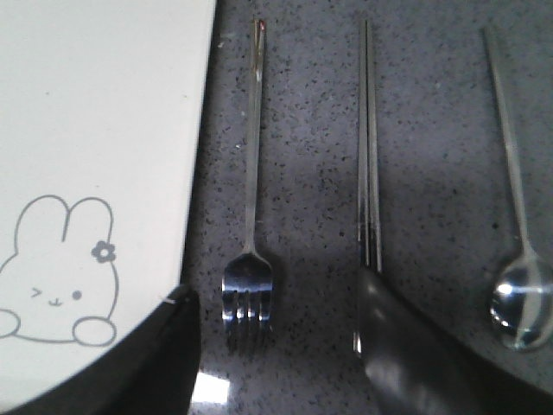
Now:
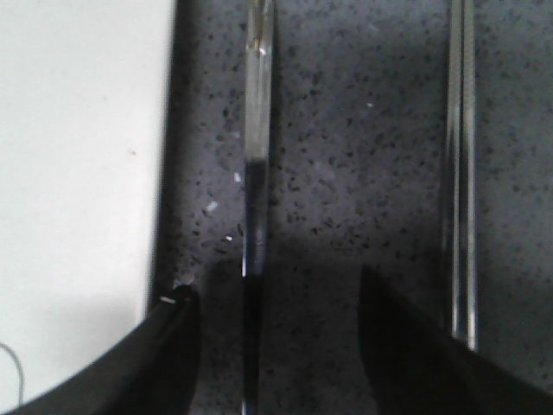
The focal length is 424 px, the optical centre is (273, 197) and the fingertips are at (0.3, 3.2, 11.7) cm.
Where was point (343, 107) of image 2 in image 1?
[303, 78]
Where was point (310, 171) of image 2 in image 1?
[284, 111]
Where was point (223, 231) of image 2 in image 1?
[234, 141]
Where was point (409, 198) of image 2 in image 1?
[340, 126]
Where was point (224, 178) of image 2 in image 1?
[235, 113]
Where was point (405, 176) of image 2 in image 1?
[338, 115]
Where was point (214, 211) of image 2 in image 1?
[229, 131]
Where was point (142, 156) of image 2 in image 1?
[190, 99]
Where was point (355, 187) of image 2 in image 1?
[310, 120]
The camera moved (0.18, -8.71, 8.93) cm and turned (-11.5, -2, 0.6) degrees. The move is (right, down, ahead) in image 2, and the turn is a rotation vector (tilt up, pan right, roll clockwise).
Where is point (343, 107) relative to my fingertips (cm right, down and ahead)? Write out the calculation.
Same point in image 1: (303, 78)
Lens distortion: small
Without the rotation = (303, 78) rotated by (11.5, 2, -0.6) degrees = (319, -22)
Shift in y = -22 - 107 = -129 px
Pixels from centre = -22 - 197 = -219 px
Depth = (focal length * move down - pixels from centre * move ahead) / shift = (424 * (-8.71) - (-219) * 8.93) / (-129) = (-3693.04 - (-1955.67)) / (-129) = -1737.37 / (-129) = 13.5 cm
Right of the camera = (x - centre x) * depth / focal length = (343 - 273) * 13.5 / 424 = 2.2 cm
Down from the camera = (y - centre y) * depth / focal length = (107 - 197) * 13.5 / 424 = -2.9 cm
Offset = (right, down, depth) - fingertips = (2.2, -2.9, 13.5) - (0.3, 3.2, 11.7) = (1.9, -6.1, 1.8) cm
Between the fingers? no
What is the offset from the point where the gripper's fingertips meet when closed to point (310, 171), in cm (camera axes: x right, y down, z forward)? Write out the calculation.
Same point in image 1: (284, 111)
Lens distortion: small
Without the rotation = (284, 111) rotated by (11.5, 2, -0.6) degrees = (299, 17)
Shift in y = 17 - 171 = -154 px
Pixels from centre = 17 - 197 = -180 px
Depth = (focal length * move down - pixels from centre * move ahead) / shift = (424 * (-8.71) - (-180) * 8.93) / (-154) = (-3693.04 - (-1607.4)) / (-154) = -2085.64 / (-154) = 13.5 cm
Right of the camera = (x - centre x) * depth / focal length = (310 - 273) * 13.5 / 424 = 1.2 cm
Down from the camera = (y - centre y) * depth / focal length = (171 - 197) * 13.5 / 424 = -0.8 cm
Offset = (right, down, depth) - fingertips = (1.2, -0.8, 13.5) - (0.3, 3.2, 11.7) = (0.9, -4.0, 1.8) cm
Between the fingers? no
